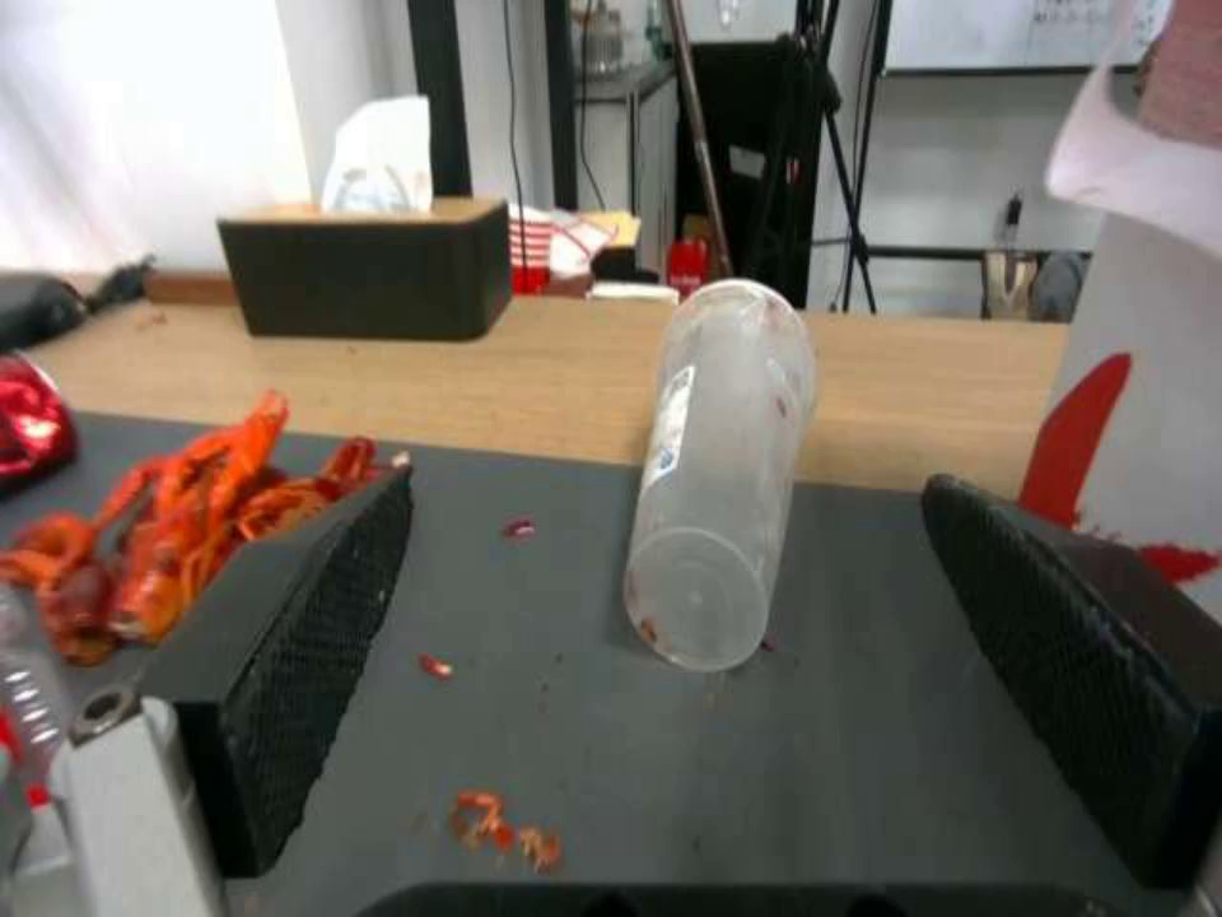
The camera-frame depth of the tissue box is 52.2 centimetres.
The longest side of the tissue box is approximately 23.6 centimetres.
